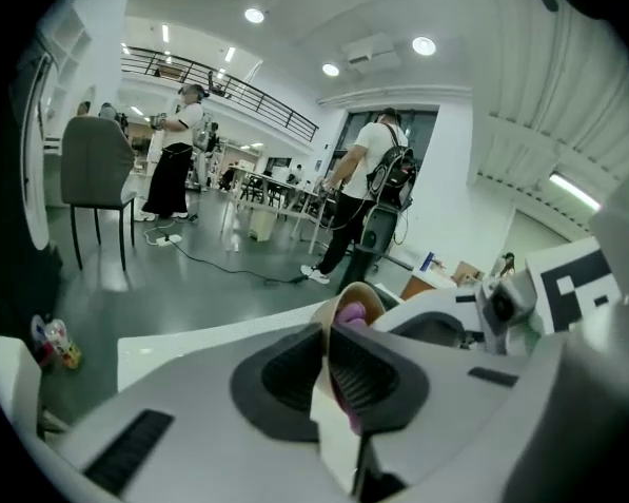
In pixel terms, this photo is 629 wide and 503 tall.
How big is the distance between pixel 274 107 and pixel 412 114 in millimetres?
3973

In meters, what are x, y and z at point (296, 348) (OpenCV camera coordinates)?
(-0.010, 0.052, 0.077)

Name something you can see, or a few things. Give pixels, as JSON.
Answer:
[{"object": "tan bowl", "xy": [354, 293]}]

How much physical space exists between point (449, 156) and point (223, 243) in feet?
14.240

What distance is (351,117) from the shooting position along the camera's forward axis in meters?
4.202

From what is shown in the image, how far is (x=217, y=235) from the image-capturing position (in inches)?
57.57

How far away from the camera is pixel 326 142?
15.103 ft

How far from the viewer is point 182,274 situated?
83.1cm

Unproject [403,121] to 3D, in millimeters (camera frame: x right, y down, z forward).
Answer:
(2382, -3545, 3188)

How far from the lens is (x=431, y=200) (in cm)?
276.6

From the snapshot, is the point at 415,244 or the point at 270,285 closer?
the point at 270,285

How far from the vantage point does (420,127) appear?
9.548 ft

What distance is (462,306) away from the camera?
0.081m

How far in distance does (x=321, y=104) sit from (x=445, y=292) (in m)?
6.732

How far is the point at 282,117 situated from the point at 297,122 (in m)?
0.550

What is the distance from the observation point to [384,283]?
1824 millimetres

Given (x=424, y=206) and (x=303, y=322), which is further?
(x=424, y=206)

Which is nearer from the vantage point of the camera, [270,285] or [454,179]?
[270,285]
